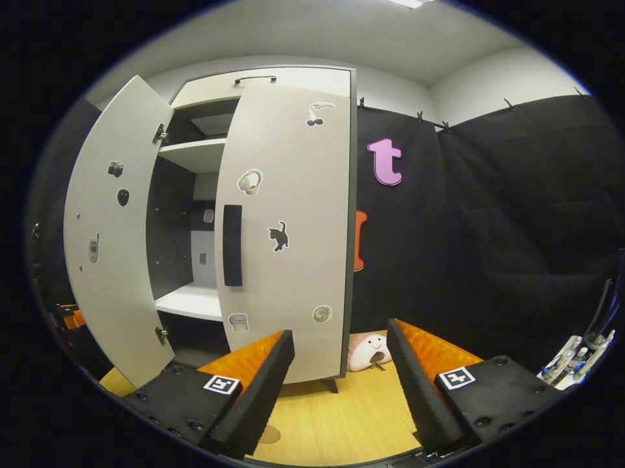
Measured from the camera, the surface at column 165, row 227 is 50 centimetres away.
The distance from the surface at column 249, row 109 to the surface at column 165, row 227 is 43 centimetres.
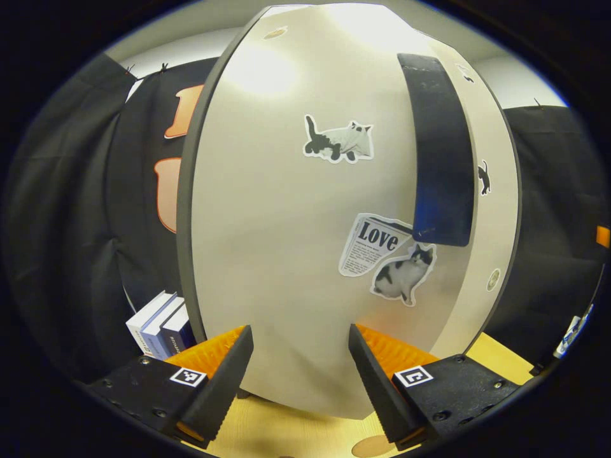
Measured from the camera, the surface at column 259, row 334 is 20 centimetres away.
The distance from the surface at column 287, row 201 to the surface at column 245, row 112 is 12 centimetres.
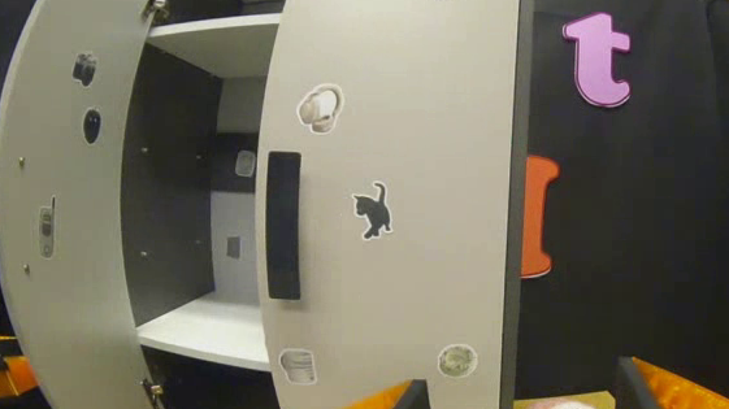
Measured from the camera, the surface at column 166, row 287 is 60 centimetres away.
The distance from the surface at column 489, row 371 to the surface at column 308, row 255 is 24 centimetres.
